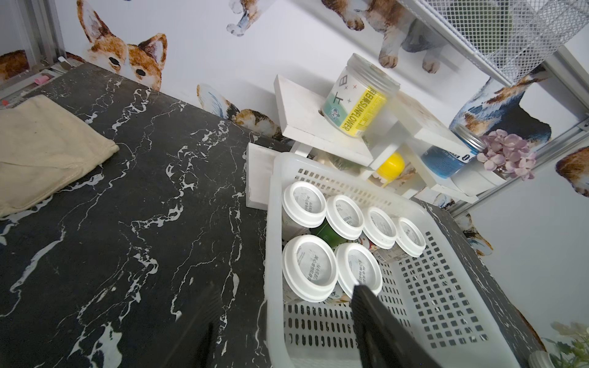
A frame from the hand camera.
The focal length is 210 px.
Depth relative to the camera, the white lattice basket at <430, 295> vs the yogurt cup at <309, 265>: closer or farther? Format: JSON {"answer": "farther"}
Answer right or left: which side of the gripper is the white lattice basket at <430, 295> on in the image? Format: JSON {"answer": "right"}
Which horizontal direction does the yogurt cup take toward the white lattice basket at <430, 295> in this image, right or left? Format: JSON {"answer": "right"}
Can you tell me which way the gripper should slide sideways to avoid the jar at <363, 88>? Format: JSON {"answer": "left"}
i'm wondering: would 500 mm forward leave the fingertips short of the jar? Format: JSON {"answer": false}
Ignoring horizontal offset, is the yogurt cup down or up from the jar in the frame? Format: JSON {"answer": "down"}
